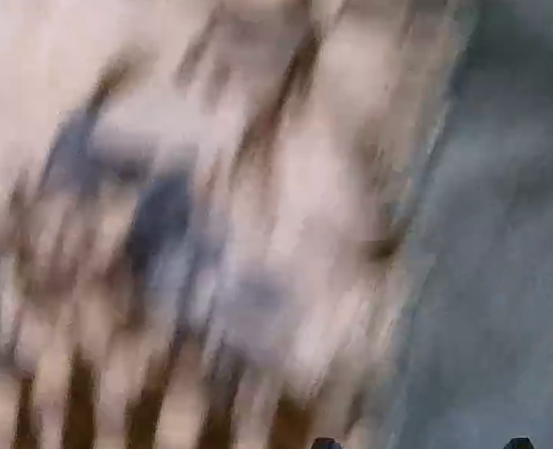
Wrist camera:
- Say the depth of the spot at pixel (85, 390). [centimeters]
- 16.1 centimeters.
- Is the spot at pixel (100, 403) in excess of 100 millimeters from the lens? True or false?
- True.
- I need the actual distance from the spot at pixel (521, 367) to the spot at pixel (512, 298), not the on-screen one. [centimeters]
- 2.8 centimeters.
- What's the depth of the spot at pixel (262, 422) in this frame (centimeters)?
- 16.0 centimeters.
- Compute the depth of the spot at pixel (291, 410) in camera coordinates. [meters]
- 0.160 meters.
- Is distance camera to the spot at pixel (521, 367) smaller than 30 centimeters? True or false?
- True.
